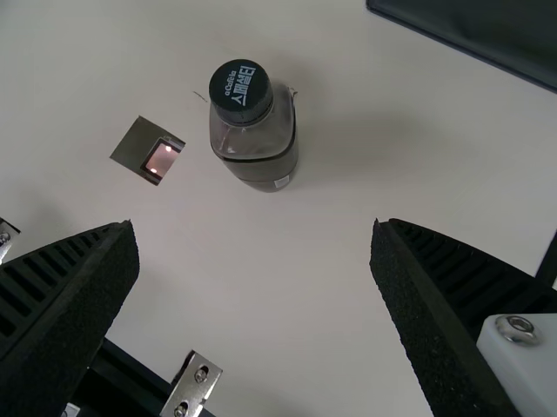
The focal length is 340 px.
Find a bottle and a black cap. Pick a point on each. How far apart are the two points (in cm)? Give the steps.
Bottle: pixel (252, 117), depth ≈ 21.9 cm
Black cap: pixel (240, 91), depth ≈ 21.1 cm
Gap in the image plane ≈ 1.6 cm
Depth gap = 21.9 - 21.1 = 0.8 cm
Distance = √(gap in the image plane² + depth gap²) = √(1.6² + 0.8²) = 1.8 cm
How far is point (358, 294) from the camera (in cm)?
33.4
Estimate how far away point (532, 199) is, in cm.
33.8
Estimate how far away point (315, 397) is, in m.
0.320
